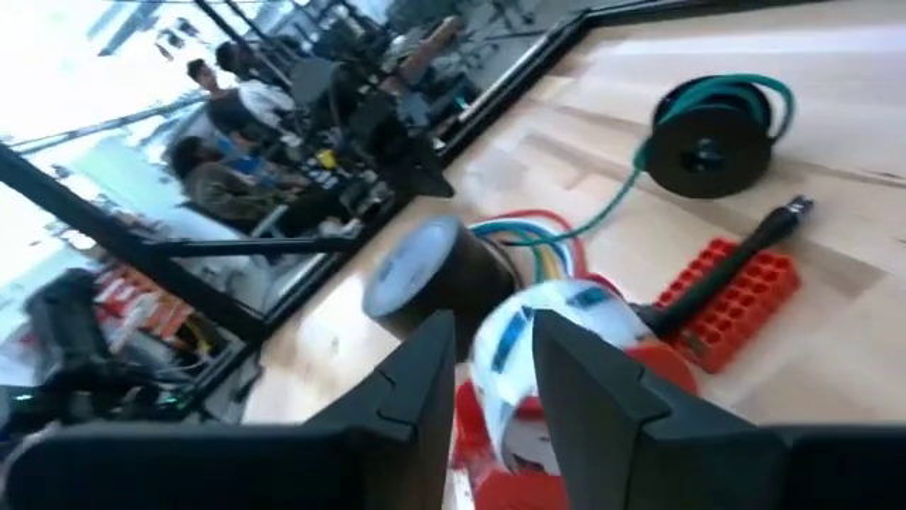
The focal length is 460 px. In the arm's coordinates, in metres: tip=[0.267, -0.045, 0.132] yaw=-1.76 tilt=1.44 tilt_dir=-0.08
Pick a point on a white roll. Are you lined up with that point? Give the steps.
White roll: at (508, 376)
Spot straight below the gripper: below the image
Gap right in the image ≈ -0.030 m
Gap up in the image ≈ 0.044 m
Image right, in the arm's axes = (cos(yaw), sin(yaw)) = (cos(-1.76), sin(-1.76)) = (-0.188, -0.982)
Image up, in the arm's axes = (-sin(yaw), cos(yaw)) = (0.982, -0.188)
Move = gap right · image right + gap up · image up = -0.030 · (-0.188, -0.982) + 0.044 · (0.982, -0.188) = (0.049, 0.021) m
Goal = tip + move = (0.267, -0.045) + (0.049, 0.021) = (0.316, -0.024) m
Length of the move = √(0.049² + 0.021²) = 0.053 m
Lined up (within 0.02 m)? 0.053 ≥ 0.02, so no
